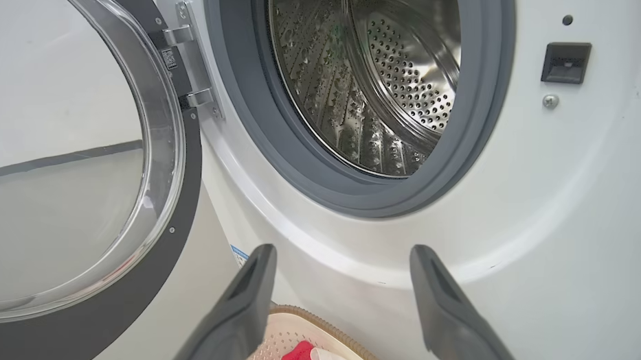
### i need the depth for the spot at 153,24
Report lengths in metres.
~0.413 m

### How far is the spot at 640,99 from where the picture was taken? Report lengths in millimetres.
~167 mm

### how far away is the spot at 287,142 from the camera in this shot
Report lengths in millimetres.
~474 mm

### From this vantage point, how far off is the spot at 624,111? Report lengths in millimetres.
~176 mm

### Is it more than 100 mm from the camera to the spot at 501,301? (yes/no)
yes

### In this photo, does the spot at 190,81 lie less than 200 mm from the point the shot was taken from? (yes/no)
no

